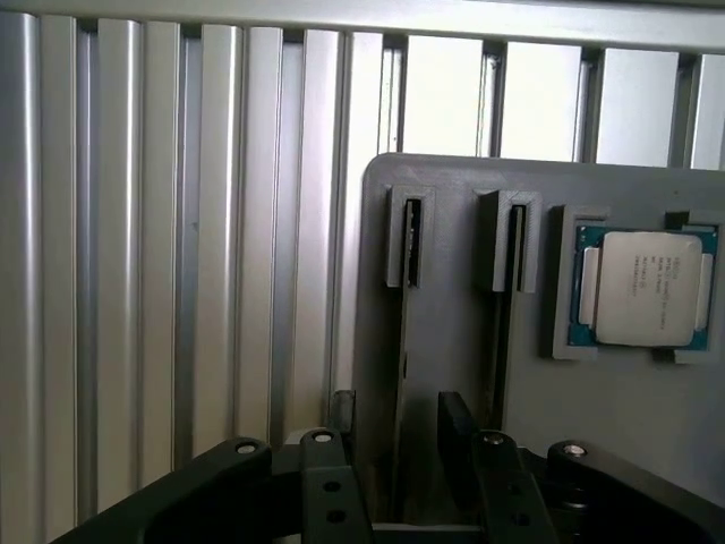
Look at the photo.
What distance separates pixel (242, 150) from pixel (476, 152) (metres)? That's roughly 0.093m.
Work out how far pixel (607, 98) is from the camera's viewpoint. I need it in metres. It's about 0.178m away.
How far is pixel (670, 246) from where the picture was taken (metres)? I'd say 0.161m.
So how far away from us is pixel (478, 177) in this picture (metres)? 0.173m or so.
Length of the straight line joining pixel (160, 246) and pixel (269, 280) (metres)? About 0.046m.
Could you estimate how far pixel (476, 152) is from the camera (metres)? It's about 0.178m away.
